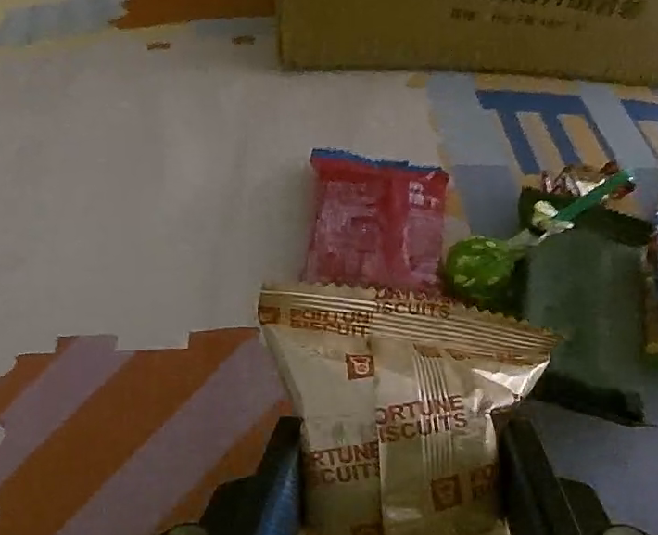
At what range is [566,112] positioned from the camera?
0.892ft

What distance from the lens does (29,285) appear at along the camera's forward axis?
8.09 inches

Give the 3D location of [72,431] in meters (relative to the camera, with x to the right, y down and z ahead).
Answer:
(-0.086, 0.053, 0.170)

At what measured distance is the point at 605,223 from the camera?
0.189 metres

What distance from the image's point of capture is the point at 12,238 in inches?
8.64

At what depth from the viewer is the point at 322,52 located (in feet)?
0.891

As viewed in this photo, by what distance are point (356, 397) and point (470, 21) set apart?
0.723 feet

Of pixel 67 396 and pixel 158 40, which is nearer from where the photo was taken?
pixel 67 396

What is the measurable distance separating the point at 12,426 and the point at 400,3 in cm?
24.2

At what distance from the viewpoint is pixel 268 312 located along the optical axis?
123mm

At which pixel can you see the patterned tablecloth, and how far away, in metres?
(39, 234), 0.220 metres

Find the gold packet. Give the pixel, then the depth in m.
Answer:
(402, 448), 0.103 m

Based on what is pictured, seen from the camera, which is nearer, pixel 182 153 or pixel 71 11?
pixel 182 153

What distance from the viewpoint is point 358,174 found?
0.218 metres

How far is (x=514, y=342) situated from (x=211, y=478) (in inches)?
3.94

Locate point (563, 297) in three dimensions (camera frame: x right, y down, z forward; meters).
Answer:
(0.074, 0.009, 0.169)

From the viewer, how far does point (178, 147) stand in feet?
0.821

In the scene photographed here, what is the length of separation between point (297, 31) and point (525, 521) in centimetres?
24.0

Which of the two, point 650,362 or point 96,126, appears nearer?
point 650,362
